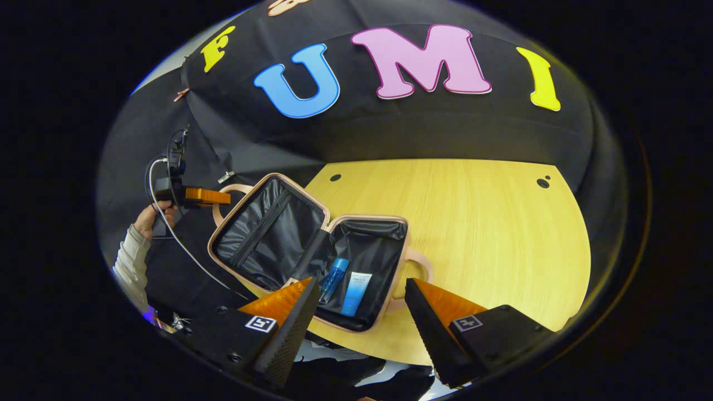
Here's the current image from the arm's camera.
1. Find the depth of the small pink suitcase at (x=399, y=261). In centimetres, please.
32.0 cm.
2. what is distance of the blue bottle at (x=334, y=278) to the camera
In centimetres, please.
Depth: 38.4 cm.
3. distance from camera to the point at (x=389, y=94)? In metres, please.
About 0.465 m from the camera.
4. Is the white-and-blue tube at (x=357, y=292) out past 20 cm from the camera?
Yes
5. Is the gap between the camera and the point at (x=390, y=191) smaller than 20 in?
No
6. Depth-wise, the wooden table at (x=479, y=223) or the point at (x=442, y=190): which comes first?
I'd say the wooden table at (x=479, y=223).
